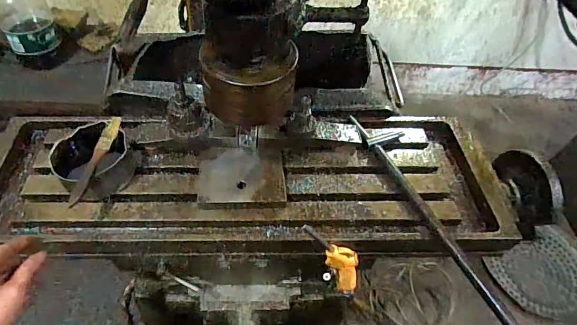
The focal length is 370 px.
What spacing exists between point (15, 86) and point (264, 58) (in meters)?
1.332

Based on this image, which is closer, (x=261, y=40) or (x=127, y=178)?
(x=261, y=40)

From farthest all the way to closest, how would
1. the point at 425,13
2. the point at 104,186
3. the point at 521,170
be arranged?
1. the point at 425,13
2. the point at 521,170
3. the point at 104,186

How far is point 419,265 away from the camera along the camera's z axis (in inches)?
55.82

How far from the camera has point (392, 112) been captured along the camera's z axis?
694 mm

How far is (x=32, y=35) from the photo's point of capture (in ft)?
3.942

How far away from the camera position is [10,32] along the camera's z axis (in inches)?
46.32

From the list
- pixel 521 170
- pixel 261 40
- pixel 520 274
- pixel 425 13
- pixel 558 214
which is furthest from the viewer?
pixel 425 13

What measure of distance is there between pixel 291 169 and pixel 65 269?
41.93 inches

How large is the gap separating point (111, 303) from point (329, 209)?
3.469 ft

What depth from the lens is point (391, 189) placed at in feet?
1.926

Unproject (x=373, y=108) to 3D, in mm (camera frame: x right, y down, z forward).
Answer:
(151, -99, 690)

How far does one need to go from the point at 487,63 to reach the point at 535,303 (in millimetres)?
1129

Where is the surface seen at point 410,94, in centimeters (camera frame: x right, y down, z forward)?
(64.3, -37.0, 205.9)

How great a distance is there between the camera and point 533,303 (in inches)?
57.30

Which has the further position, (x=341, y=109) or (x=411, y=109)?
(x=411, y=109)

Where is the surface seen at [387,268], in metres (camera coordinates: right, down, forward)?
(0.347, 0.376, 1.389)

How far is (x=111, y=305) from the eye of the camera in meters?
1.246

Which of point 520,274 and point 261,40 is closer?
point 261,40

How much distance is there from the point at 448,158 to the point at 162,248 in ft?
1.650

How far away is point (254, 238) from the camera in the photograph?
0.518 metres

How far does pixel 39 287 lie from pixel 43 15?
38.26 inches

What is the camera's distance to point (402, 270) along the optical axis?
1.376m
